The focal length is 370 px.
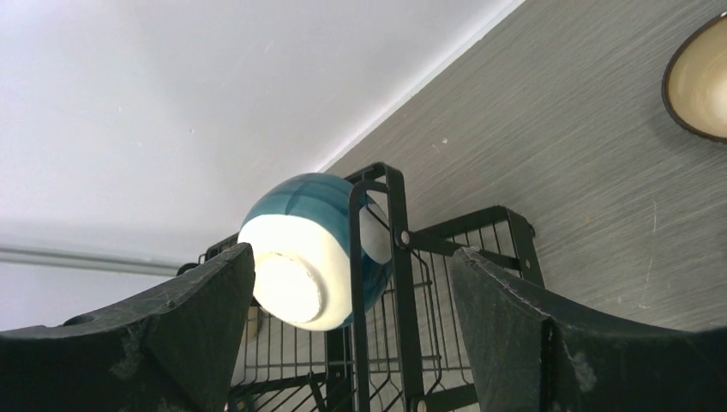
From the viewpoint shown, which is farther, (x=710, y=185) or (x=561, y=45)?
(x=561, y=45)

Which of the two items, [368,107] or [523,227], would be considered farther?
[368,107]

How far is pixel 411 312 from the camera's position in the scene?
0.21 meters

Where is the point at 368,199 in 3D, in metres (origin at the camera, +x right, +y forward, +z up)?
(0.006, 0.235, 0.007)

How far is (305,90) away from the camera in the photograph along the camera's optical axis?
56.5 cm

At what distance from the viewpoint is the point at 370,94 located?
1.968ft

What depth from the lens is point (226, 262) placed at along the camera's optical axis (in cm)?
12.2

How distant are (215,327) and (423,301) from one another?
38.8 centimetres

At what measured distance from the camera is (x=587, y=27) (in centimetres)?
41.0

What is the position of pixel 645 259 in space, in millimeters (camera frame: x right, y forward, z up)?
(257, 329, -44)

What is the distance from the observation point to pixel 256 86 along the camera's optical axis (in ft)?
1.77

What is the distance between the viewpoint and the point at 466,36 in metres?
0.53

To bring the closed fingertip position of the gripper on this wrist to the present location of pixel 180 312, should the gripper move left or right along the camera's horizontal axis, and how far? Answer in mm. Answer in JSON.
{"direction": "left", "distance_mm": 39}

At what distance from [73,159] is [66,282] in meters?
0.36

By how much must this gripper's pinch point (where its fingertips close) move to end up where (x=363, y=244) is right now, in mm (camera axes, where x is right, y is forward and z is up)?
(6, 71, -2)

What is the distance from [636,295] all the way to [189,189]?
0.70 metres

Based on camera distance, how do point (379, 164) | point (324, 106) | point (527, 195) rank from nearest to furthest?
point (379, 164)
point (527, 195)
point (324, 106)

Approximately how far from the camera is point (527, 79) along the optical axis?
17.68 inches

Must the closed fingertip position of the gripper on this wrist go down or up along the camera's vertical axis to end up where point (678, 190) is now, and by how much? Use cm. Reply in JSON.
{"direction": "up", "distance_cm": 3.6}

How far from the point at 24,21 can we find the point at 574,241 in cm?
63.6

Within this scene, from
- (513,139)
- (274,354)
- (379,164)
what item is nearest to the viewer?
(379,164)

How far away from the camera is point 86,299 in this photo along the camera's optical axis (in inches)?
31.46

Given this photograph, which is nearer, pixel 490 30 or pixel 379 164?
pixel 379 164

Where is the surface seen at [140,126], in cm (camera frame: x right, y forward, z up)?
(-33.2, 55.9, 12.8)

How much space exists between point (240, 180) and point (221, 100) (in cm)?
20.2

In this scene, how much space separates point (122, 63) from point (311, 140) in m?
0.30

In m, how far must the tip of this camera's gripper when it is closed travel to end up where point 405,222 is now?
0.09
